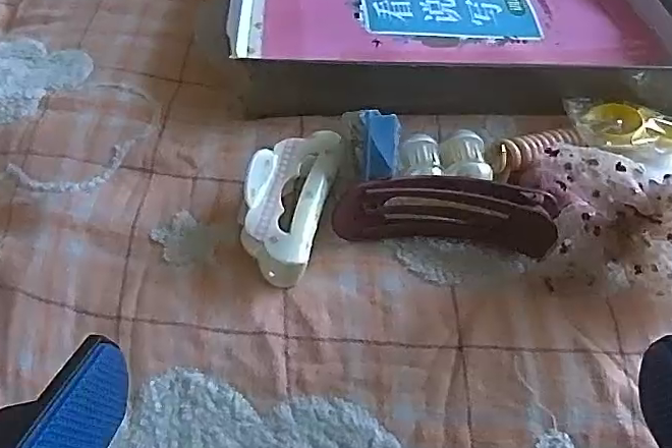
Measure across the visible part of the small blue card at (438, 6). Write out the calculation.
True size ≈ 12.5 cm
Opposite edges: (359, 6), (532, 6)
Size in the image = 532 - 359 = 173 px
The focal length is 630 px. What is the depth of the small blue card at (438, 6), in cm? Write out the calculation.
Distance from the camera = focal length * true size / size in the image = 630 * 12.5 / 173 = 45.5 cm
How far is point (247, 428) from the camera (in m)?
0.241
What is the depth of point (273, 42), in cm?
39.1
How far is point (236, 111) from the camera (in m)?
0.343
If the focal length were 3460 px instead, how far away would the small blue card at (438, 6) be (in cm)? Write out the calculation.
Distance from the camera = focal length * true size / size in the image = 3460 * 12.5 / 173 = 250.0 cm
